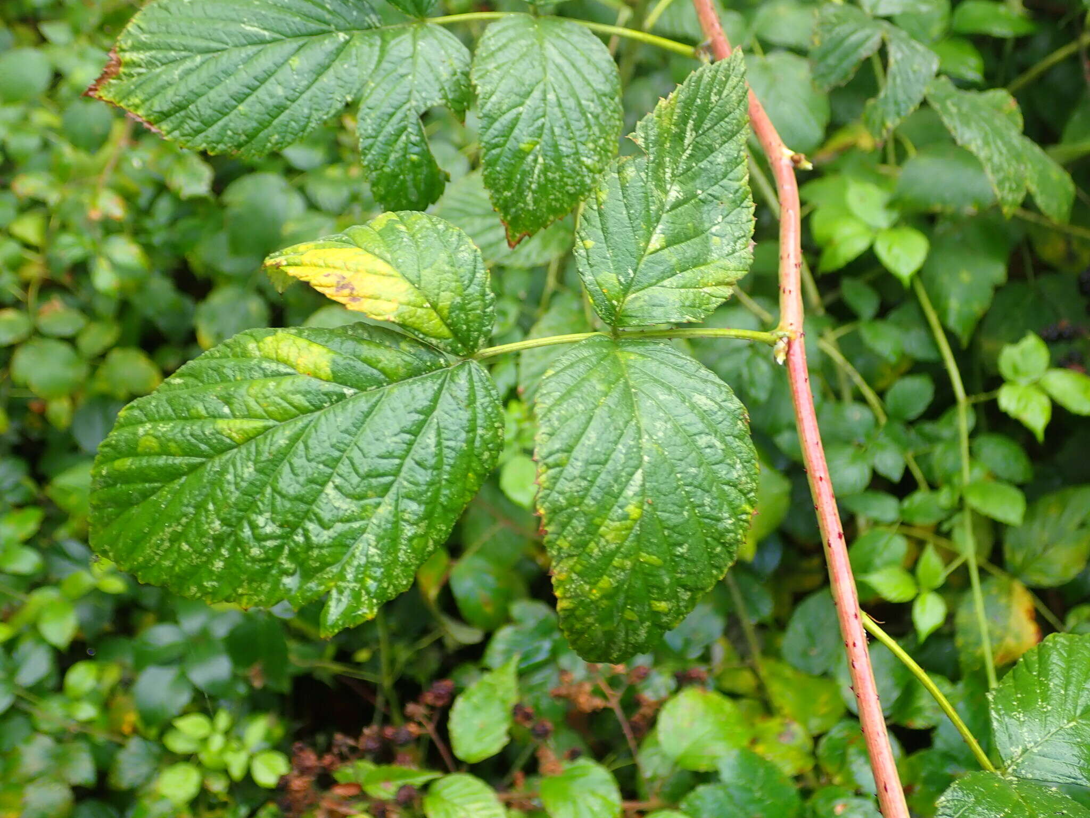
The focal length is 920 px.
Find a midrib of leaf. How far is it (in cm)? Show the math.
Location: (274, 426)
Edges: (110, 525), (457, 365)
Apparent span = sqrt((457 - 110)**2 + (525 - 365)**2) = 382 px
Real span ~ 8.0 cm
Distance from the camera = focal length * real span / apparent span = 920 * 8.0 / 382 = 19.3 cm
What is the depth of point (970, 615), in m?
0.308
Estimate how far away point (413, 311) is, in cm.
19.6
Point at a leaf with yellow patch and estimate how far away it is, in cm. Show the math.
Location: (637, 489)
Edges: (630, 655), (646, 342)
Apparent span = sqrt((646 - 630)**2 + (655 - 342)**2) = 313 px
Real span ~ 6.4 cm
Distance from the camera = focal length * real span / apparent span = 920 * 6.4 / 313 = 18.8 cm
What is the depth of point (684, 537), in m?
0.187
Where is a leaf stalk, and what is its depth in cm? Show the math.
Location: (634, 334)
Edges: (473, 356), (778, 332)
Apparent span = sqrt((778 - 473)**2 + (356 - 332)**2) = 306 px
Real span ~ 6.8 cm
Distance from the camera = focal length * real span / apparent span = 920 * 6.8 / 306 = 20.4 cm
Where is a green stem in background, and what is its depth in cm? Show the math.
Location: (965, 475)
Edges: (916, 276), (991, 688)
Apparent span = sqrt((991 - 916)**2 + (688 - 276)**2) = 419 px
Real span ~ 14.6 cm
Distance from the camera = focal length * real span / apparent span = 920 * 14.6 / 419 = 32.1 cm
